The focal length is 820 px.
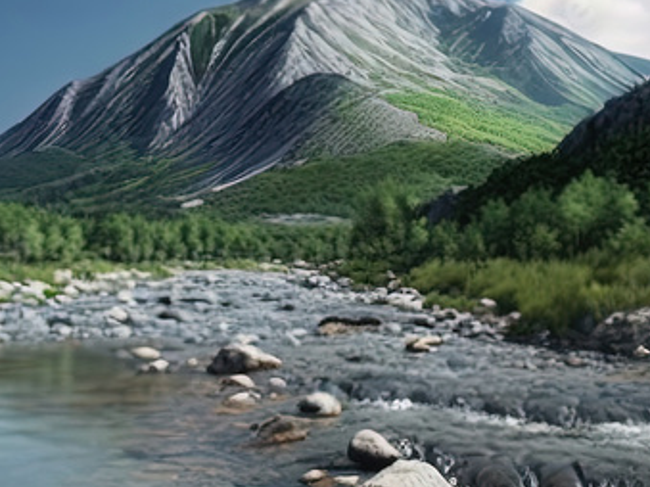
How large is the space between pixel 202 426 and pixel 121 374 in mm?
7956

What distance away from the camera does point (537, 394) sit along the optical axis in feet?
56.1

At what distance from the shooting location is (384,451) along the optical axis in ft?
42.1

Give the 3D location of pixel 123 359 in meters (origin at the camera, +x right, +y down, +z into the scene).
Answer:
(-6.01, 3.59, 27.05)

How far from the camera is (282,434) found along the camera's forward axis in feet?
48.9

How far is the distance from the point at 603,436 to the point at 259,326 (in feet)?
83.4

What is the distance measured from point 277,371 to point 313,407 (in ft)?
20.4

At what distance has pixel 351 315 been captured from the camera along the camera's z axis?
135ft

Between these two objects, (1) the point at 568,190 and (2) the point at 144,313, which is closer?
(2) the point at 144,313

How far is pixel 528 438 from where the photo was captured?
13588 mm

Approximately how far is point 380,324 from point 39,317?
1752 centimetres

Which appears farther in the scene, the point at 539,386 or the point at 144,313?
the point at 144,313

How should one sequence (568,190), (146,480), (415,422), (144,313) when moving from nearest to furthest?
1. (146,480)
2. (415,422)
3. (144,313)
4. (568,190)

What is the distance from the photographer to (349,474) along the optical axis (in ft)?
40.7

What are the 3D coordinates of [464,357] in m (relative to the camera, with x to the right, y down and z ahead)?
(4.24, 3.37, 24.03)

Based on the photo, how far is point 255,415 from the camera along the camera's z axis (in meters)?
17.3

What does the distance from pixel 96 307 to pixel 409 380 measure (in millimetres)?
33692

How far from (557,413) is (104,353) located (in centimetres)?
1767

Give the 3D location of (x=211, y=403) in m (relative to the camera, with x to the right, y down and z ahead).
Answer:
(-2.32, 3.50, 18.81)

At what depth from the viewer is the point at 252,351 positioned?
77.5 ft

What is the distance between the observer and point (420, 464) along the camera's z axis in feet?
34.8

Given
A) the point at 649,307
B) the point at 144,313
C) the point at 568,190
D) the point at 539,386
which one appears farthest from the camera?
the point at 568,190

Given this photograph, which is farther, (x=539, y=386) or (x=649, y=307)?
(x=649, y=307)
